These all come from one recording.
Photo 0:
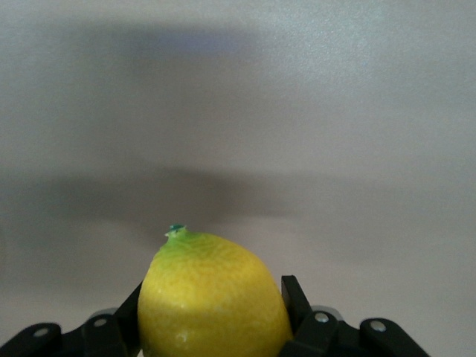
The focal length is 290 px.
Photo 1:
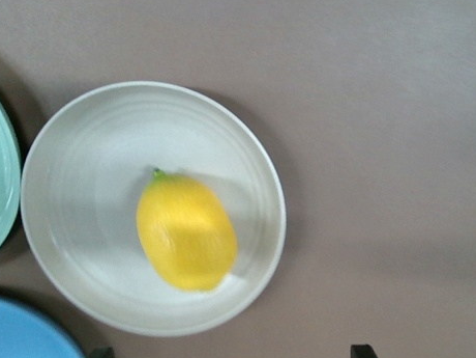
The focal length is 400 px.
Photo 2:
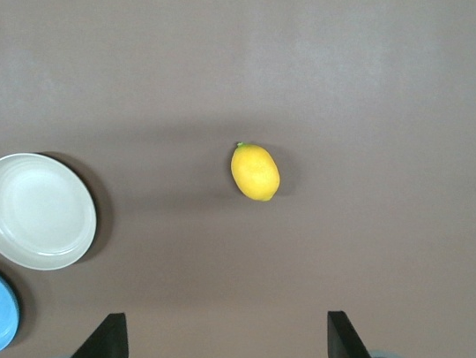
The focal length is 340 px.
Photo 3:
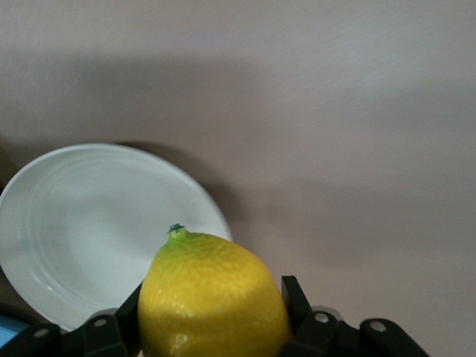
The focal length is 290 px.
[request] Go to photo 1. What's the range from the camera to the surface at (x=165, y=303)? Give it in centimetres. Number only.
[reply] 32.5
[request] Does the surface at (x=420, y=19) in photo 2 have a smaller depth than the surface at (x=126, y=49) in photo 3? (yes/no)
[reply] no
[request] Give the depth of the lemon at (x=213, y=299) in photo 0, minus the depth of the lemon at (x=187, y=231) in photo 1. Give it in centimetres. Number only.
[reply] -15.2
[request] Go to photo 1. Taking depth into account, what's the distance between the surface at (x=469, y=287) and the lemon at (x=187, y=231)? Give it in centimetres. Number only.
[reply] 23.9
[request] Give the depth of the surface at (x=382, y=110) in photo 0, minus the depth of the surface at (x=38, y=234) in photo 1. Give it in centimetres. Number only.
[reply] -10.6
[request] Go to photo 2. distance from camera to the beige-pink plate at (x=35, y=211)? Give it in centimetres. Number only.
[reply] 56.3
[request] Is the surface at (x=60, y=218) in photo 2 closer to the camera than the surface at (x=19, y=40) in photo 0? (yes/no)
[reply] no
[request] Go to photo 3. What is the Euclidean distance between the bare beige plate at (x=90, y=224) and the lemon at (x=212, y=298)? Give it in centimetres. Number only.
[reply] 17.2
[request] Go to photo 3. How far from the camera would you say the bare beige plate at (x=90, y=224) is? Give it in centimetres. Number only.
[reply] 23.3
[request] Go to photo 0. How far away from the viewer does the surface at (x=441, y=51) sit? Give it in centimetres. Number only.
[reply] 18.8
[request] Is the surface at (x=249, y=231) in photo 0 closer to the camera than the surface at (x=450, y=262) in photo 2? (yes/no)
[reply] yes
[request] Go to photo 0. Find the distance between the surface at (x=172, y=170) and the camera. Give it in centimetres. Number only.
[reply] 22.3
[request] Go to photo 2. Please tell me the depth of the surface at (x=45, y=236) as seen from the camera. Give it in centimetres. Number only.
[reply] 57.0
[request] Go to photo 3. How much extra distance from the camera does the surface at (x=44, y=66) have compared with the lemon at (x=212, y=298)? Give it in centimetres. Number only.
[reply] 9.6
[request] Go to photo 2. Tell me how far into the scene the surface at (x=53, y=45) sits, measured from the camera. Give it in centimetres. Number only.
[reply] 50.8
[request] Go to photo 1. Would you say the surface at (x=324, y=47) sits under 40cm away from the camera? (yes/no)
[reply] yes
